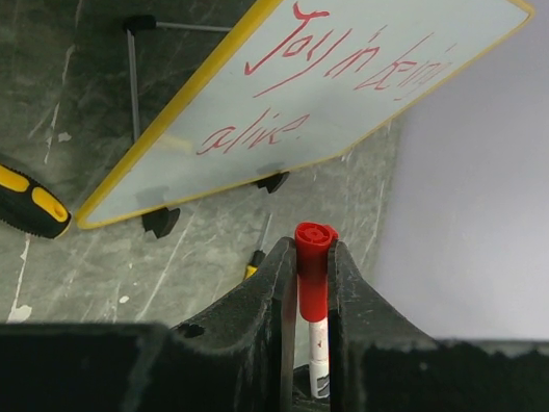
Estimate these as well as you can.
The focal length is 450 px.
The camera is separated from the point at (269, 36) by 0.198 meters.
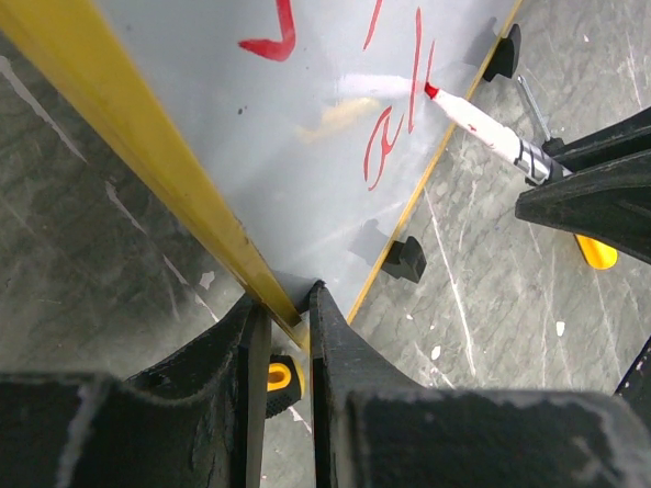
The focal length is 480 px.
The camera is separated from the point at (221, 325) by 0.104 meters.
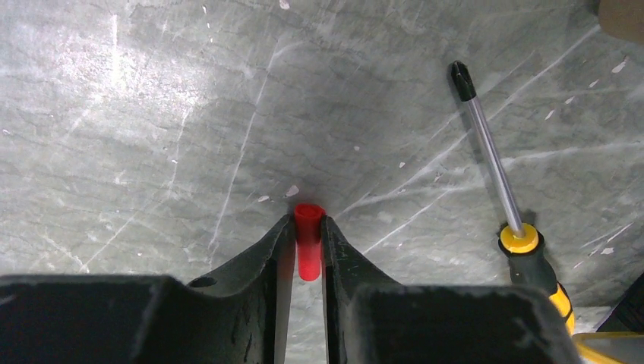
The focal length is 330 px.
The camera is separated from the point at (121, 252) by 0.148 meters.
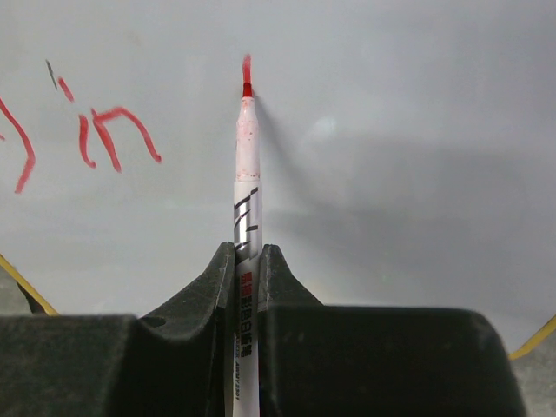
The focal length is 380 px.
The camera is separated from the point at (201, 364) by 0.068 meters.
